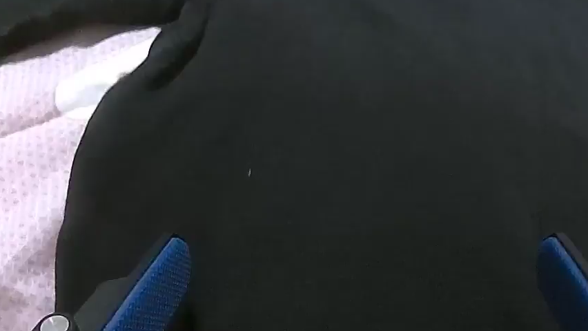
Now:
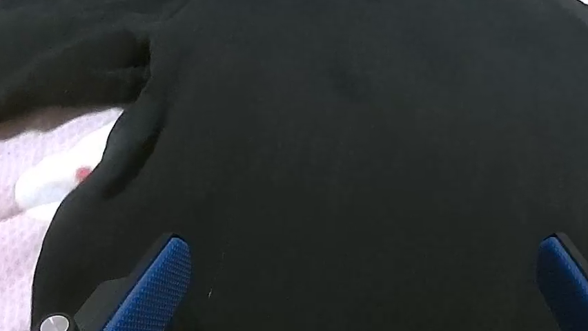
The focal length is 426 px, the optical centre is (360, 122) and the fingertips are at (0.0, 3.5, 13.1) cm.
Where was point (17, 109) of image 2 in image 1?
[59, 27]
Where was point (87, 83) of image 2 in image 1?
[130, 3]
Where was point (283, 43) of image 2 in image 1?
out of view
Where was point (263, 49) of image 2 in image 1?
out of view
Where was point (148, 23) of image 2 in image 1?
out of view
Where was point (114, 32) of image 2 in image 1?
out of view
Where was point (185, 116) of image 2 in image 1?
[224, 29]
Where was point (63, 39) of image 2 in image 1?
out of view
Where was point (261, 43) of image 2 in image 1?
out of view
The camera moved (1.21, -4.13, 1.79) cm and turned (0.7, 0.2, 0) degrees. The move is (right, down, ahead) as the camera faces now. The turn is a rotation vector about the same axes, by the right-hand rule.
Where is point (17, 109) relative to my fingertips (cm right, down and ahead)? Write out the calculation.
Same point in image 1: (59, 27)
Lens distortion: too large to triangulate
Estimated depth: about 16.3 cm
Right of the camera: about -17.3 cm
Down from the camera: about -0.6 cm
Offset = (right, down, depth) - fingertips = (-17.3, -0.6, 16.3) - (0.0, 3.5, 13.1) = (-17.3, -4.1, 3.2) cm
Would closing now pinch that exact spot? no
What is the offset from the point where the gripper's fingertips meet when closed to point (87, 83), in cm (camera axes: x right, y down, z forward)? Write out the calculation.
Same point in image 1: (130, 3)
Lens distortion: too large to triangulate
Estimated depth: about 18.0 cm
Right of the camera: about -13.6 cm
Down from the camera: about -1.9 cm
Offset = (right, down, depth) - fingertips = (-13.6, -1.9, 18.0) - (0.0, 3.5, 13.1) = (-13.6, -5.4, 4.9) cm
Would closing now pinch that exact spot? no
